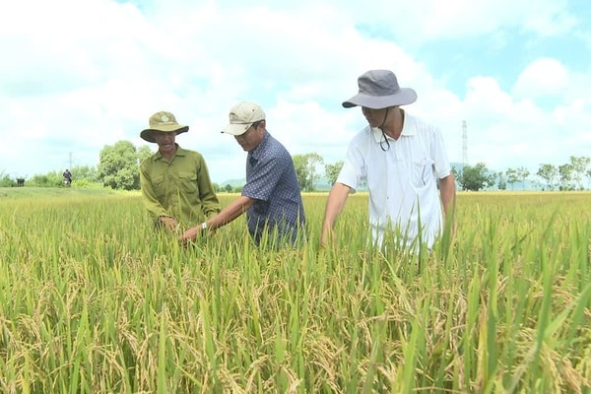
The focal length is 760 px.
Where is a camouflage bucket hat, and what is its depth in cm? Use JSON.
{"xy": [163, 125], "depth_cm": 482.7}
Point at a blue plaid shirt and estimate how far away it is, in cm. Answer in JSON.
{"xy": [273, 191], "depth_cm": 433.7}
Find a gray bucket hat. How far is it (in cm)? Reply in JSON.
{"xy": [380, 92], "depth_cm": 376.3}
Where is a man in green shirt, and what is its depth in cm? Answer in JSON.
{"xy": [175, 178], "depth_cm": 493.5}
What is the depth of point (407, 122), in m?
3.932
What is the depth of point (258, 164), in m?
4.236
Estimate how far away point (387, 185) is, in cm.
391.1
